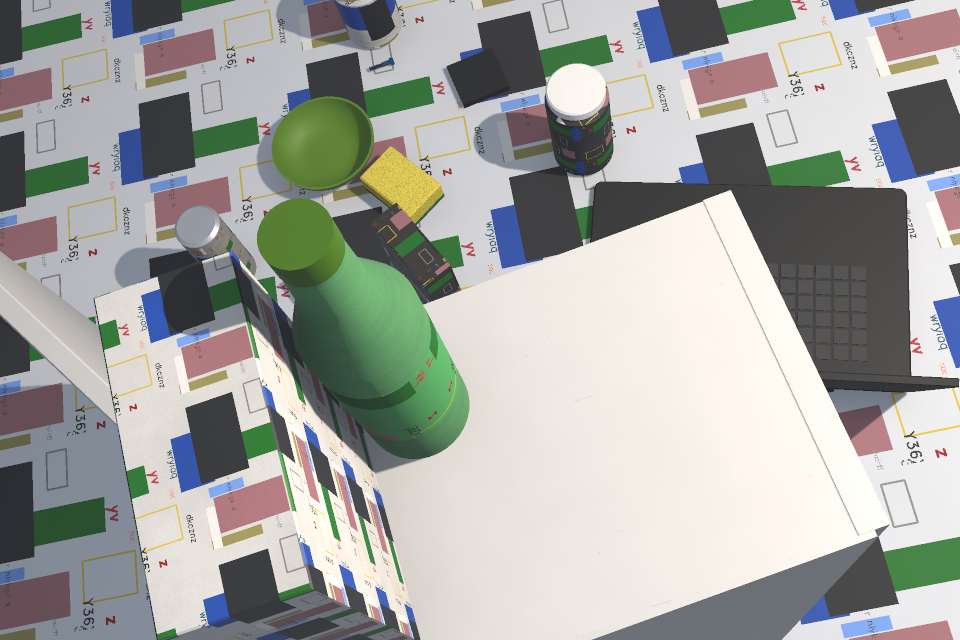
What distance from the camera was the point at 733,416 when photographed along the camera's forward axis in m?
0.623

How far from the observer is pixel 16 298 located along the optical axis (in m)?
0.721

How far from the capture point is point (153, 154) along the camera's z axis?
59.20 inches

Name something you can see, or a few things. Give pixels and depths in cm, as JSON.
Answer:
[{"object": "tile", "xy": [478, 78], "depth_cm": 145.9}, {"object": "can", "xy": [209, 236], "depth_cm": 129.3}]

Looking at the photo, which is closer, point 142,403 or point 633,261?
point 142,403

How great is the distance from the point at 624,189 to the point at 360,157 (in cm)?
33.2

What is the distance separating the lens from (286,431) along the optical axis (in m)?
0.462

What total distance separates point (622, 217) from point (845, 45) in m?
0.353

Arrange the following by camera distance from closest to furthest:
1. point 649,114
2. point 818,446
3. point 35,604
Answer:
1. point 818,446
2. point 35,604
3. point 649,114

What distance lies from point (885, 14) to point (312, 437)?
115.2cm

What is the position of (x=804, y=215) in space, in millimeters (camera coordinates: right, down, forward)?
(371, -120, 1326)

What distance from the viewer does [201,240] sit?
1.292 meters

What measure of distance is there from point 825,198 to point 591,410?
0.794 m

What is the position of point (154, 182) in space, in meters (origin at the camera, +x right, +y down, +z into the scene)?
(-0.418, -0.176, 1.488)

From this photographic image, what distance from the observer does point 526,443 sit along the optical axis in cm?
63.4

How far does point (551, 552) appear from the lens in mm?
611

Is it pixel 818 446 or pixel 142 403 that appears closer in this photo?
pixel 142 403

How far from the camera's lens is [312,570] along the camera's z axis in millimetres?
428
